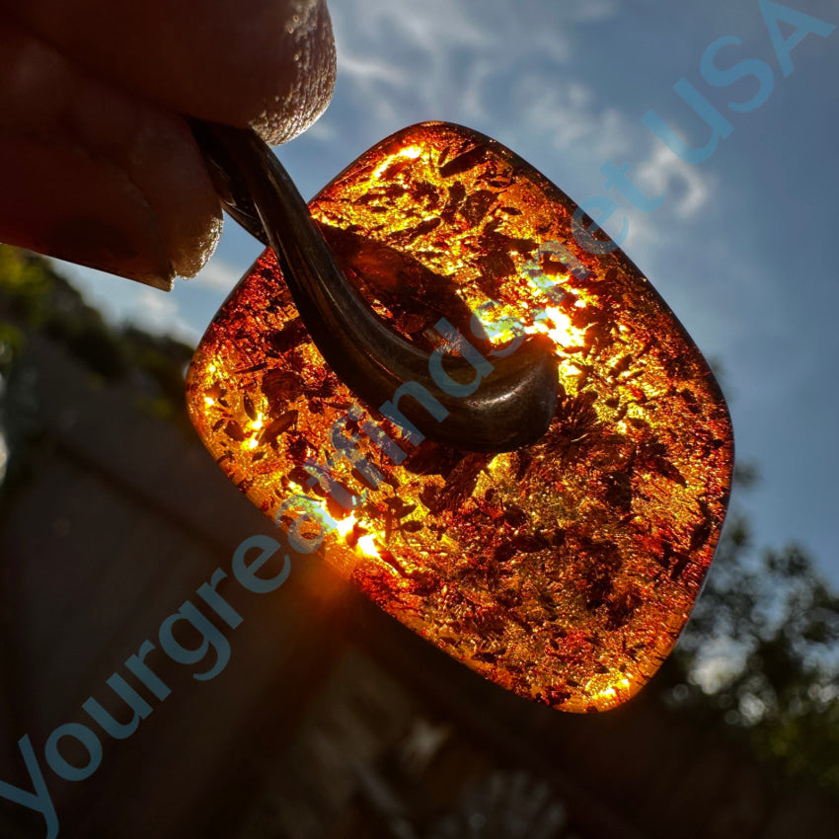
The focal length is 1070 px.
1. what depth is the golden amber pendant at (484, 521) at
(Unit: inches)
About 3.4in.
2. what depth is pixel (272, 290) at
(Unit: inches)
About 3.4in.
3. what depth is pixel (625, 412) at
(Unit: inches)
About 3.3in.
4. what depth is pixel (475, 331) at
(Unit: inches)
About 3.4in.
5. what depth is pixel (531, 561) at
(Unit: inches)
About 3.4in.
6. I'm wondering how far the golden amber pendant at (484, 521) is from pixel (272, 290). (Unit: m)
About 0.025m.
